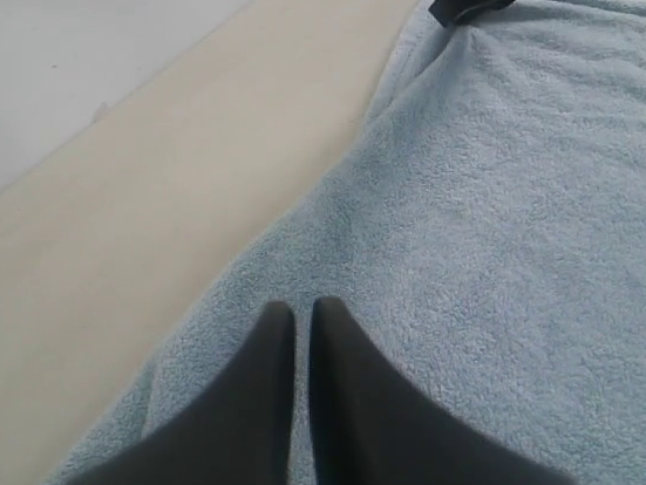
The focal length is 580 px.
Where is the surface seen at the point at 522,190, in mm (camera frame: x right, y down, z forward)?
(123, -33, 363)

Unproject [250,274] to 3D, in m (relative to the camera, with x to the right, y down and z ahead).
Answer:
(-0.048, 0.021, 0.381)

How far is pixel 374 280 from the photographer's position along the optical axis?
34.8 cm

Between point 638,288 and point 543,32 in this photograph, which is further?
point 543,32

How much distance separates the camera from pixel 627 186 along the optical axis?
34.5 cm

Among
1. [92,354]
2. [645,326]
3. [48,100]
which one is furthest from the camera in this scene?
[48,100]

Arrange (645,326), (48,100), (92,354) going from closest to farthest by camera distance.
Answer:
(645,326) → (92,354) → (48,100)

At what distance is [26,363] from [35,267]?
0.091 meters

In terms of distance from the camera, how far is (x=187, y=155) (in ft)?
1.604

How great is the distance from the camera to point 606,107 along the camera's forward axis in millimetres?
387

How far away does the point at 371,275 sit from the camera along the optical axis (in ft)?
1.150

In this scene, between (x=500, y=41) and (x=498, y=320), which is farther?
(x=500, y=41)

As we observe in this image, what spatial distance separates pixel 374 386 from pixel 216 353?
28.1 cm

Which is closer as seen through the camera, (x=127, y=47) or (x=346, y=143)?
(x=346, y=143)

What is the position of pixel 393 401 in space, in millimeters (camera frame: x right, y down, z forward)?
(9, 21, 79)

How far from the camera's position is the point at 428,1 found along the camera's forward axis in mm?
527

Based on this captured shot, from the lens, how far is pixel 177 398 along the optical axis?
33.5 cm

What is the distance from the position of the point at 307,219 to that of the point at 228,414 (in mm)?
325

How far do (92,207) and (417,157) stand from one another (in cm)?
27.3

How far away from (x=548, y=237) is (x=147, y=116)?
1.256ft

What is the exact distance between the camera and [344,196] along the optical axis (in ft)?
1.319

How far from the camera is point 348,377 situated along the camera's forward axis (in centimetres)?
8.5

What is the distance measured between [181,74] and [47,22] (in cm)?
12.9
